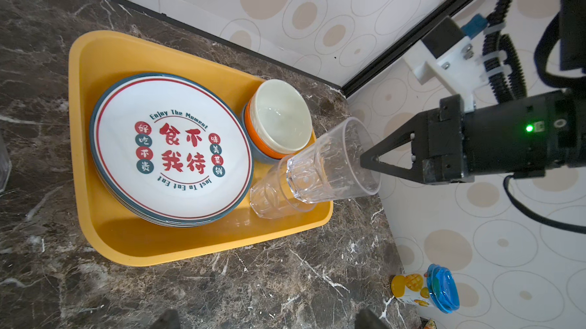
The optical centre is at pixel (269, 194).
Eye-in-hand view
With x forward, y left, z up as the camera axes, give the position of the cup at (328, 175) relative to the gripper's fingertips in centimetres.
[14.6, -6.6, 7.3]
